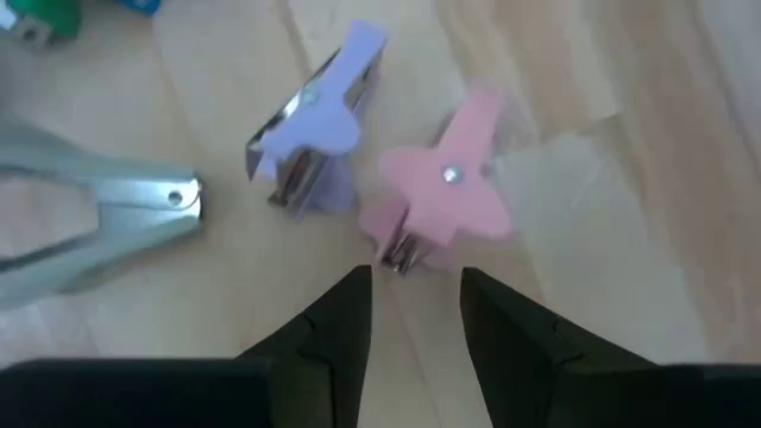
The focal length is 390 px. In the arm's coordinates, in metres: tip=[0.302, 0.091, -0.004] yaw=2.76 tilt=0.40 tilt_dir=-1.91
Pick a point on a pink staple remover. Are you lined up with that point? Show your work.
Pink staple remover: at (445, 201)
Going straight down, the gripper lands at: (415, 276)
Error right in the image ≈ 0.004 m
Error up in the image ≈ 0.021 m
Image right, in the arm's axes = (cos(yaw), sin(yaw)) = (cos(2.76), sin(2.76)) = (-0.928, 0.372)
Image up, in the arm's axes = (-sin(yaw), cos(yaw)) = (-0.372, -0.928)
Move = error right × image right + error up × image up = 0.004 × (-0.928, 0.372) + 0.021 × (-0.372, -0.928) = (-0.012, -0.018) m
New position = tip + move = (0.302, 0.091) + (-0.012, -0.018) = (0.290, 0.073) m
Length of the move = √((-0.012)² + (-0.018)²) = 0.022 m
Lined up (within 0.02 m)? 0.022 ≥ 0.02, so no
